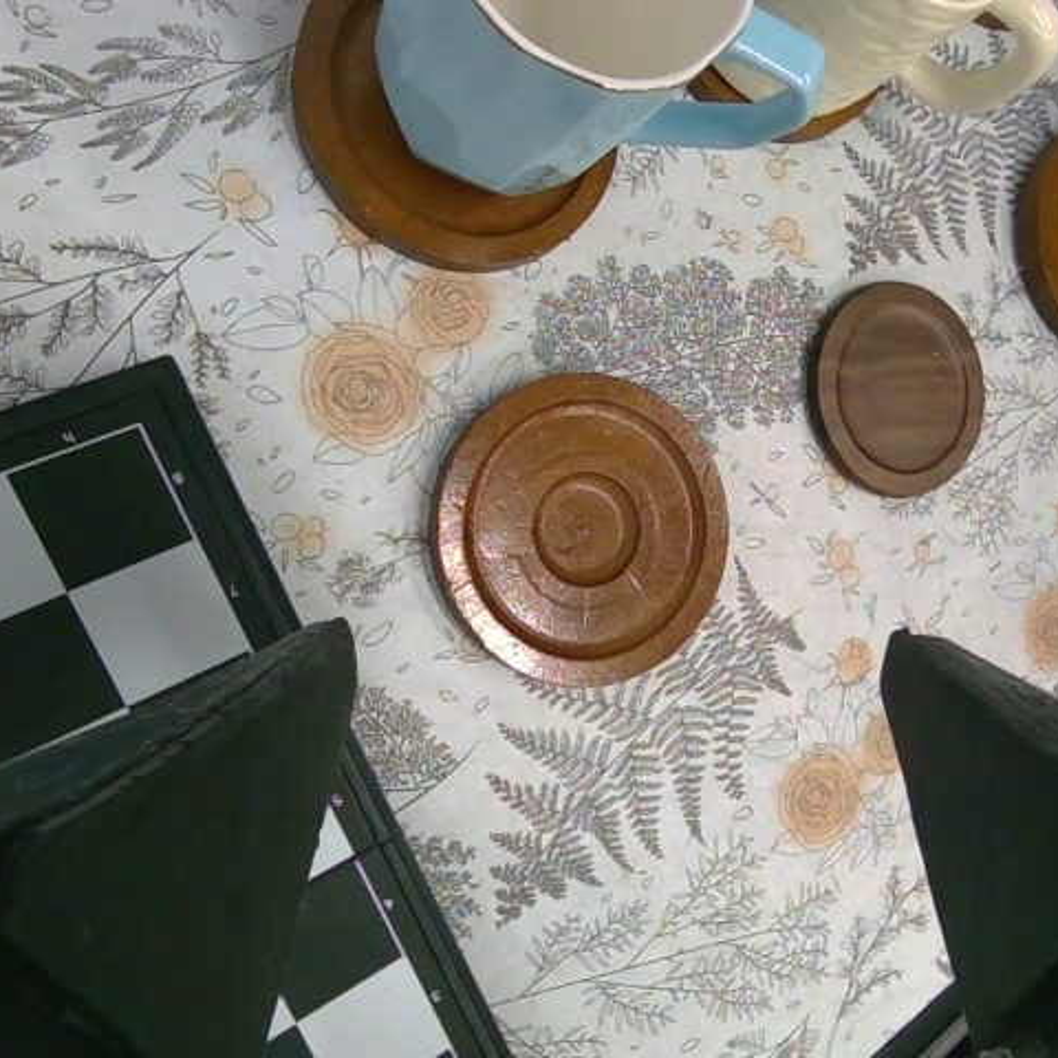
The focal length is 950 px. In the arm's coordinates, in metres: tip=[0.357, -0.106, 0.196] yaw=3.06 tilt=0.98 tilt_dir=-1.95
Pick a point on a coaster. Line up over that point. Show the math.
Coaster: at (580, 501)
Going straight down, the gripper lands at: (403, 617)
Error right in the picture ≈ 0.060 m
Error up in the picture ≈ 0.040 m
Picture right, in the arm's axes = (cos(yaw), sin(yaw)) = (cos(3.06), sin(3.06)) = (-0.997, 0.082)
Picture up, in the arm's axes = (-sin(yaw), cos(yaw)) = (-0.082, -0.997)
Move = error right * picture right + error up * picture up = 0.060 * (-0.997, 0.082) + 0.040 * (-0.082, -0.997) = (-0.063, -0.035) m
New position = tip + move = (0.357, -0.106) + (-0.063, -0.035) = (0.294, -0.141) m
Length of the move = sqrt((-0.063)^2 + (-0.035)^2) = 0.072 m
Lined up before moving (within 0.02 m)? 0.072 >= 0.02, so no
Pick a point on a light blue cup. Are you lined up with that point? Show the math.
Light blue cup: at (530, 82)
Going straight down, the gripper lands at: (403, 617)
Error right in the picture ≈ 0.006 m
Error up in the picture ≈ 0.128 m
Picture right, in the arm's axes = (cos(yaw), sin(yaw)) = (cos(3.06), sin(3.06)) = (-0.997, 0.082)
Picture up, in the arm's axes = (-sin(yaw), cos(yaw)) = (-0.082, -0.997)
Move = error right * picture right + error up * picture up = 0.006 * (-0.997, 0.082) + 0.128 * (-0.082, -0.997) = (-0.016, -0.127) m
New position = tip + move = (0.357, -0.106) + (-0.016, -0.127) = (0.341, -0.233) m
Length of the move = sqrt((-0.016)^2 + (-0.127)^2) = 0.128 m
Lined up (within 0.02 m)? 0.128 >= 0.02, so no
